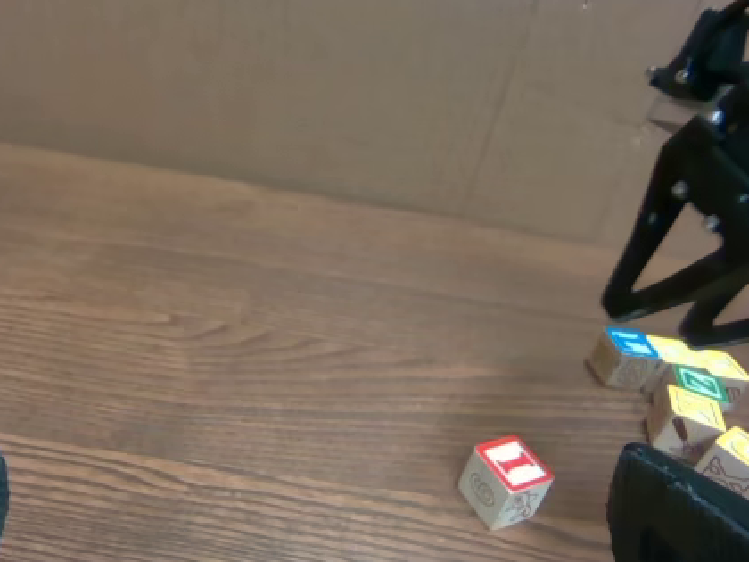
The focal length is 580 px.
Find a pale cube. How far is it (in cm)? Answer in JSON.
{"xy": [505, 479], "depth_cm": 28.0}
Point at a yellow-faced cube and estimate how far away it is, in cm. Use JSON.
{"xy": [739, 462], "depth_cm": 32.1}
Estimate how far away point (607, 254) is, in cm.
61.0
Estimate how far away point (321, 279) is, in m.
0.473
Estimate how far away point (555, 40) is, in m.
0.535
